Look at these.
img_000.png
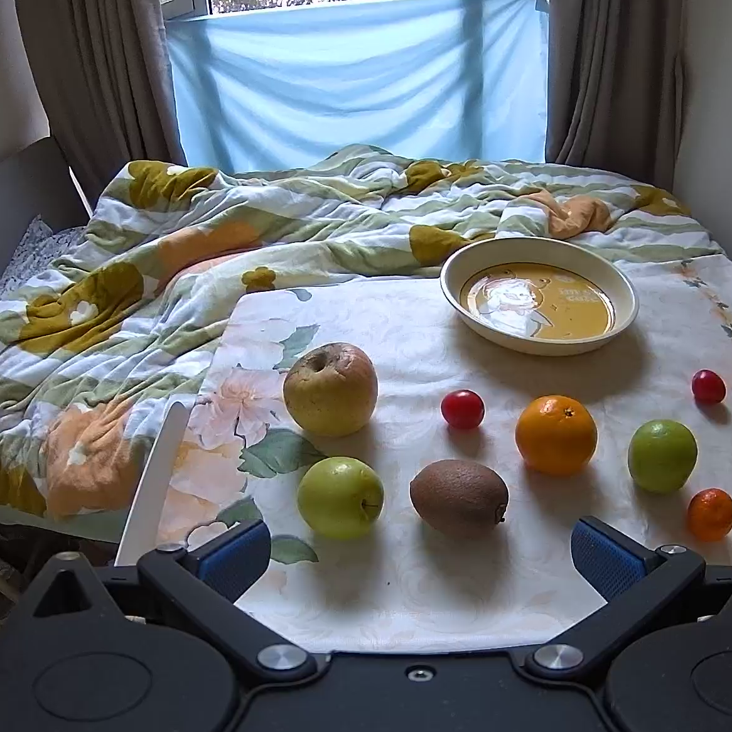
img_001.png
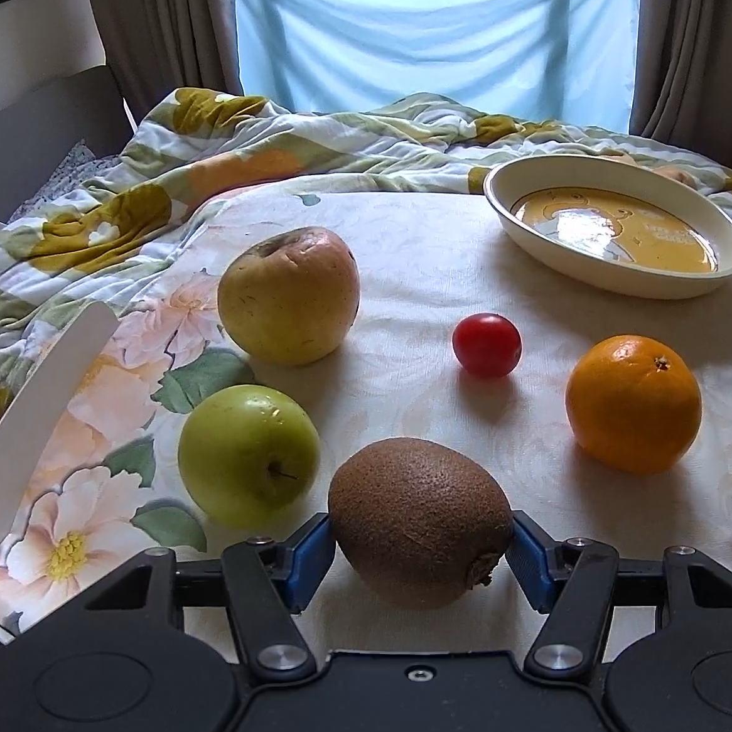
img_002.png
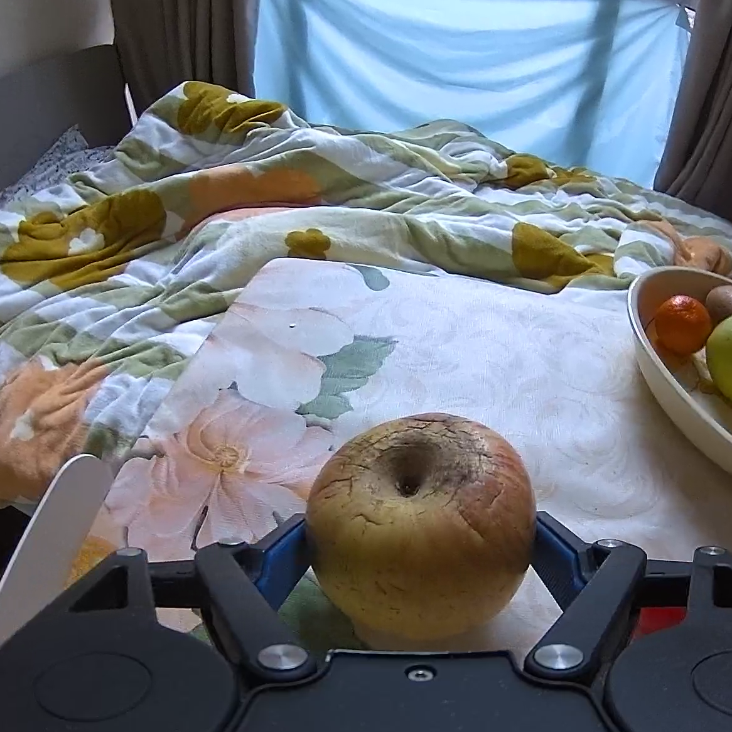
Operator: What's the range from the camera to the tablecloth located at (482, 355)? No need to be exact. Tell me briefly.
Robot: About 25 centimetres from the camera.
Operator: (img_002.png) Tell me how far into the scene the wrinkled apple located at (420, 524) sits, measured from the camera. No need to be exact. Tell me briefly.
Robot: 11 centimetres.
